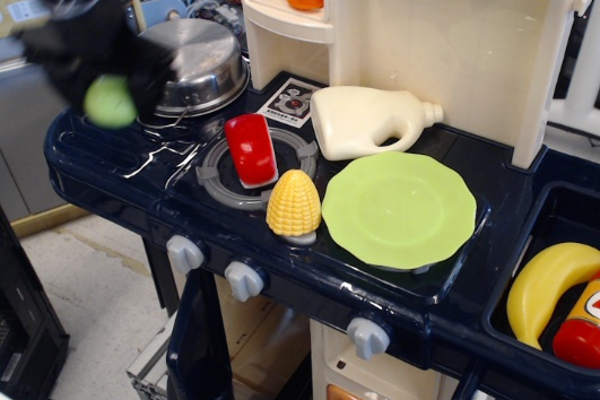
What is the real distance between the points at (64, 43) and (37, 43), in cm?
2.2
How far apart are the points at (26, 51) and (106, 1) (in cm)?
7.8
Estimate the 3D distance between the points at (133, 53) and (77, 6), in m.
0.049
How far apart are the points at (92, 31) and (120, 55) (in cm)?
2.4
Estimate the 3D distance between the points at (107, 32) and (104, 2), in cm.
1.8
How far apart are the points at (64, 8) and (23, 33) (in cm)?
6.7
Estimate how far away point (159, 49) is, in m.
0.428
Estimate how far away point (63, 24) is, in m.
0.405
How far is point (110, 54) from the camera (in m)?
0.424
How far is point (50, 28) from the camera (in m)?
0.433
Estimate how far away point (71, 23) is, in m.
0.403
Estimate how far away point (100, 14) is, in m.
0.403
